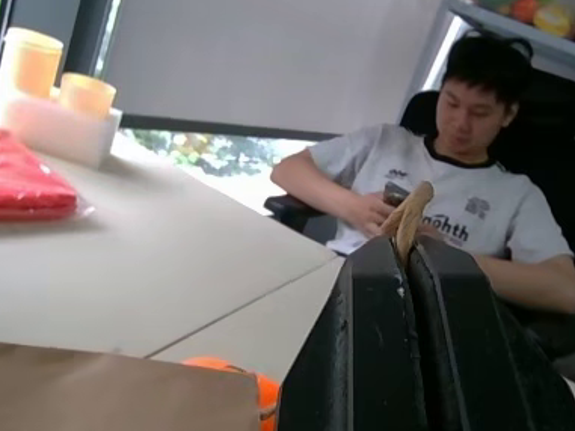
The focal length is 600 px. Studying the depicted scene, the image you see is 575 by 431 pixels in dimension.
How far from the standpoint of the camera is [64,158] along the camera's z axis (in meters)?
0.714

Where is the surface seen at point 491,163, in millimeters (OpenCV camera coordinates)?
(434, -111, 1236)

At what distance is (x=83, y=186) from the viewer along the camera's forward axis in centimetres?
68.4

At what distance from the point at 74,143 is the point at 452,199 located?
0.746 meters

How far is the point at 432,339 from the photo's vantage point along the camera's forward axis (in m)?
0.069

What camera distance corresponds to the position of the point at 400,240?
9.2 centimetres

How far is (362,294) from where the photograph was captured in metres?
0.072

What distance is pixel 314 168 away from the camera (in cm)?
124.0

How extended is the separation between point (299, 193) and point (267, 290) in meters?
0.635

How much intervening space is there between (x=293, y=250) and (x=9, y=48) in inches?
15.68

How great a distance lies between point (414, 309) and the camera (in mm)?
78

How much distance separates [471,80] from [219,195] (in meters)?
0.577

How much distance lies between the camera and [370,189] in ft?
3.950

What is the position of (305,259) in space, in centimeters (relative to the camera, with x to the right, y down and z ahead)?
(2.2, 5.2, 70.0)

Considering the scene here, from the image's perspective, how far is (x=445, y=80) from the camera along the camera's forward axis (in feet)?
3.801

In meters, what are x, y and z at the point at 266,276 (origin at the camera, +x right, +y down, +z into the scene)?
(-0.021, 0.063, 0.618)
